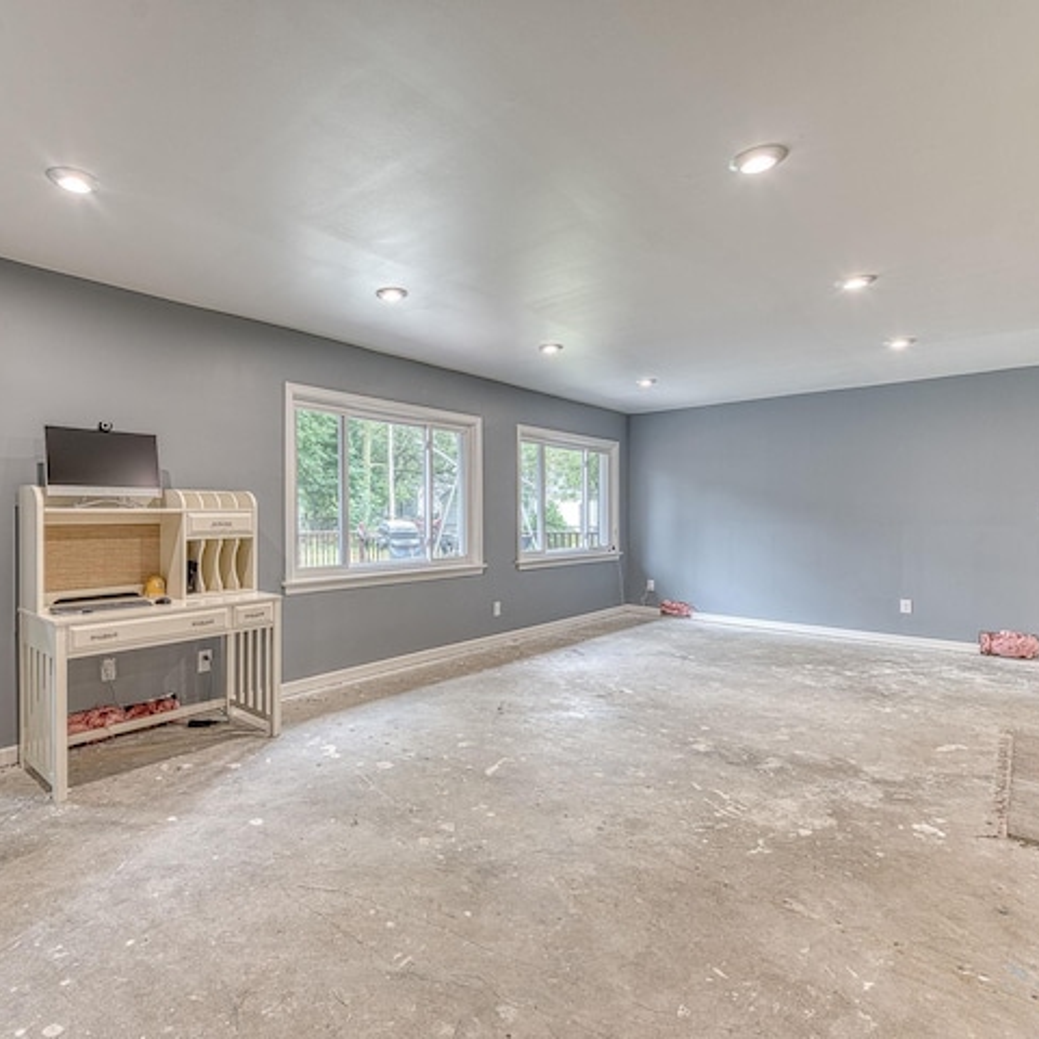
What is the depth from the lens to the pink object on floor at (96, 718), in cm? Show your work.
Edges: (67, 725), (125, 711)
Actual span across the line of sight ≈ 31.2 cm
Span in the image = √((125 - 67)² + (725 - 711)²) = 60 px
Focal length ≈ 650 px
Distance = focal length × actual span / span in the image = 650 × 31.2 / 60 = 338.0 cm
